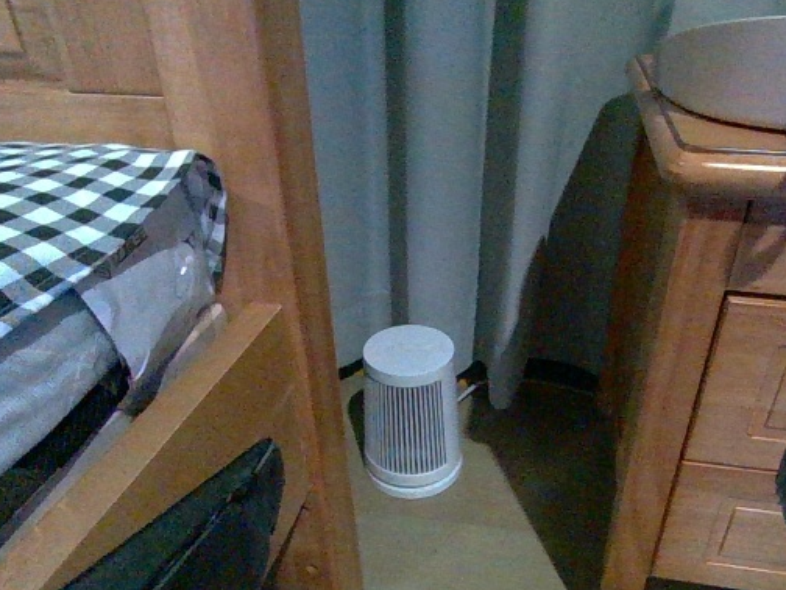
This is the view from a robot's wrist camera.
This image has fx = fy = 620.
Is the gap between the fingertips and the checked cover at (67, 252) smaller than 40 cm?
yes
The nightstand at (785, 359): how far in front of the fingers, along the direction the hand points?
28.0 cm forward.
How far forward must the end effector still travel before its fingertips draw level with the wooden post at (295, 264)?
Approximately 29.0 cm.
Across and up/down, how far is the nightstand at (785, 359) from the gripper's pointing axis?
20.4 cm right, 15.6 cm down.
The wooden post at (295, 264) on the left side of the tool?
yes
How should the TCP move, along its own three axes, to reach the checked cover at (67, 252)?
17.7 cm left, 2.8 cm down, 16.2 cm forward.
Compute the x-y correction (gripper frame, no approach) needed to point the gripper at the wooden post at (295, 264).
12.2 cm left, 9.0 cm down.
